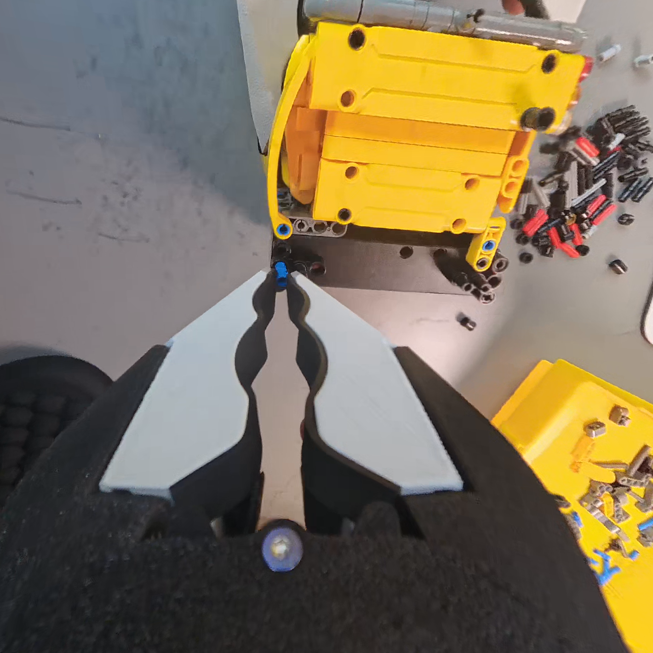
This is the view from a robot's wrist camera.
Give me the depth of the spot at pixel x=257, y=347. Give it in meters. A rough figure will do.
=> It's about 0.10 meters away.
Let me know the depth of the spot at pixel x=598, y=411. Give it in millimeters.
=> 341 millimeters, roughly.
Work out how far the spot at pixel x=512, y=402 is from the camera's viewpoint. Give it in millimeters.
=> The camera is 314 millimeters from the spot at pixel x=512, y=402.
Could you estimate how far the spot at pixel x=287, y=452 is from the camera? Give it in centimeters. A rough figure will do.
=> Roughly 29 centimeters from the viewpoint.
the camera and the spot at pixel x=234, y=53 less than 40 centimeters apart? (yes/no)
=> Yes
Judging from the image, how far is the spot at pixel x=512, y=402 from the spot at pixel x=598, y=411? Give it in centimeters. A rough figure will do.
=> They're about 8 centimeters apart.
